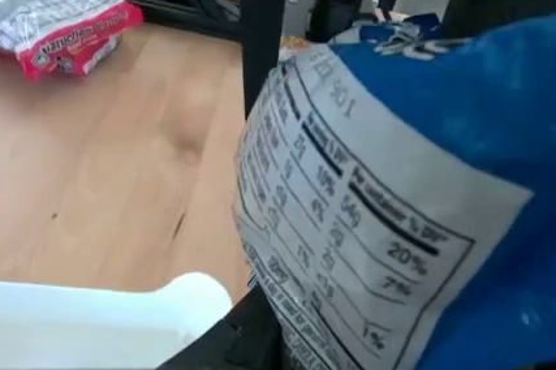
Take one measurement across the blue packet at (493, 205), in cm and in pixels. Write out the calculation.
Real size ≈ 4.0 cm
Edges: (466, 45), (521, 364)
Size in the image = √((521 − 466)² + (364 − 45)²) = 324 px
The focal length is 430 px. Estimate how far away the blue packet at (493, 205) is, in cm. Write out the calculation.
Distance = focal length × real size ÷ size in the image = 430 × 4.0 ÷ 324 = 5.3 cm
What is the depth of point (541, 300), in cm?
5.2
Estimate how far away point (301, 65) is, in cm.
6.7
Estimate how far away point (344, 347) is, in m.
0.07
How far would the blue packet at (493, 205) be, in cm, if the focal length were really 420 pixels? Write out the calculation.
Distance = focal length × real size ÷ size in the image = 420 × 4.0 ÷ 324 = 5.2 cm
